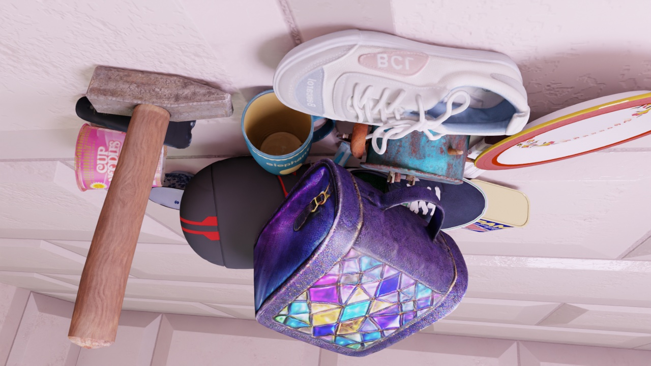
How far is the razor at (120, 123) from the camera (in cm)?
60.2
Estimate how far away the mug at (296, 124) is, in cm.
57.3
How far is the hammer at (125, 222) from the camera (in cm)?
49.1
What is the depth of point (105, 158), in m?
0.624
